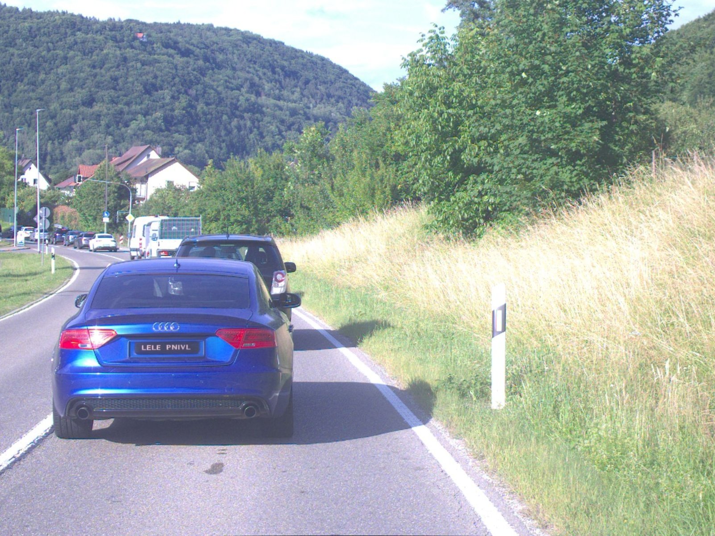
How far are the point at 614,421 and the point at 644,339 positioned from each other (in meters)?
2.71

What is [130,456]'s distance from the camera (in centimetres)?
1098

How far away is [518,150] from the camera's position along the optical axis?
40.5 m

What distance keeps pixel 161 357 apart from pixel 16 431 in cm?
211

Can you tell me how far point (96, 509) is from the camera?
8.69 m

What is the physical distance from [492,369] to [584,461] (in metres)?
5.05

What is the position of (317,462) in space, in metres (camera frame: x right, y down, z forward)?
(-0.28, 1.35, 10.72)

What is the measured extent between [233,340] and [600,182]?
24423 mm

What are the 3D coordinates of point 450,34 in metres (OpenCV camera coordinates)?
(2.53, -6.35, 41.89)

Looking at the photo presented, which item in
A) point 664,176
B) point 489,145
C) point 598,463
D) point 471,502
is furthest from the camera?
point 489,145

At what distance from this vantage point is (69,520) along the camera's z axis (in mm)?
8404

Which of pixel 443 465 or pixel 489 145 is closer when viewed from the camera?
pixel 443 465

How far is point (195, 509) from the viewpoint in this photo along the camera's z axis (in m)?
8.80

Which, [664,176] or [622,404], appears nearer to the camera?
[622,404]

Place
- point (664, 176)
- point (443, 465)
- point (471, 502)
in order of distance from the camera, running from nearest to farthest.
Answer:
1. point (471, 502)
2. point (443, 465)
3. point (664, 176)

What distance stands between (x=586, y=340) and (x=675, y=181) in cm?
1538

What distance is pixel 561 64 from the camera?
33.3 m

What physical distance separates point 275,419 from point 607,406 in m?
2.56

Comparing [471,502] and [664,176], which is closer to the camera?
[471,502]

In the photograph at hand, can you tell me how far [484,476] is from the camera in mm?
10083

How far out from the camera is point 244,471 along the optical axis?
10272 millimetres

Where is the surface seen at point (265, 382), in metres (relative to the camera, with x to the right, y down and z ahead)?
(-0.65, 0.80, 10.74)

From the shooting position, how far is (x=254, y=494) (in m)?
9.29
